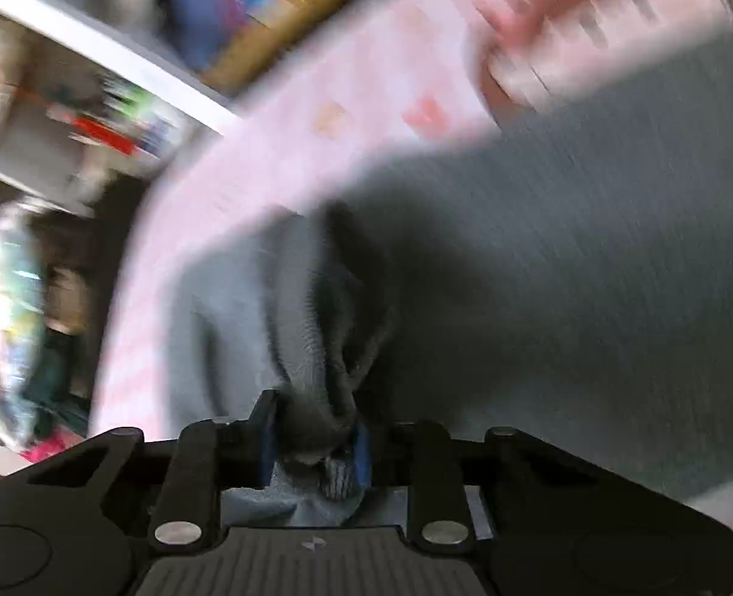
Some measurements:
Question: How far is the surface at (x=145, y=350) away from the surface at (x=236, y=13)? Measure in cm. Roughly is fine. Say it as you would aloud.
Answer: forty-one centimetres

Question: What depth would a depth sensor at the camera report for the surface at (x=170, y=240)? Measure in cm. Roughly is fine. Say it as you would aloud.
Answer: forty-eight centimetres

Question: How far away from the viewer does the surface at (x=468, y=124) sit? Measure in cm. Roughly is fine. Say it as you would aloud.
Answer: twenty-four centimetres

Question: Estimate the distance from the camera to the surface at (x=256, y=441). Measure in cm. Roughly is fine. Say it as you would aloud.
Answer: nine centimetres

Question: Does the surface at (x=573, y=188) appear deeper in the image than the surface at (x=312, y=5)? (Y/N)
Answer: N

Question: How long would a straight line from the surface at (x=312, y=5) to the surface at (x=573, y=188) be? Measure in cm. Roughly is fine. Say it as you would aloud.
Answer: thirty-nine centimetres

